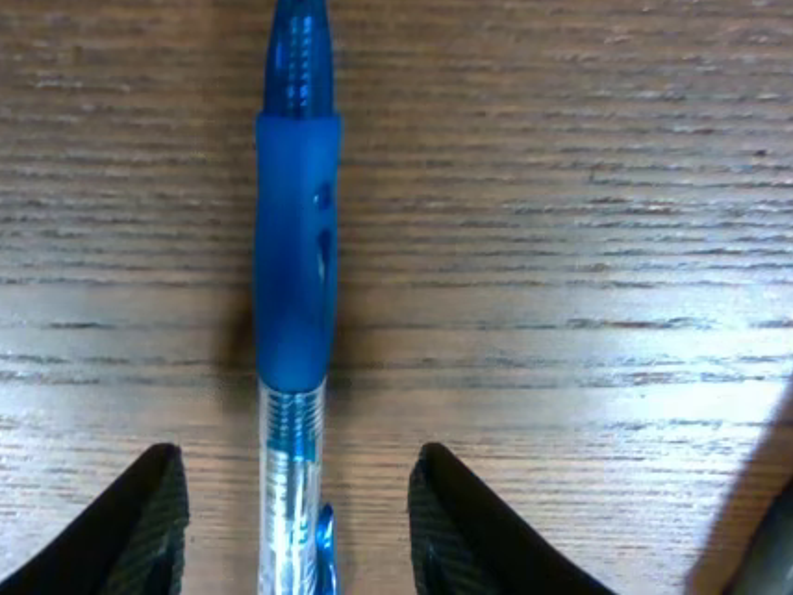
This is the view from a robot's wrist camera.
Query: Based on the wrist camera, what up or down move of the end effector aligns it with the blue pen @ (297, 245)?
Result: 3.9 centimetres up.
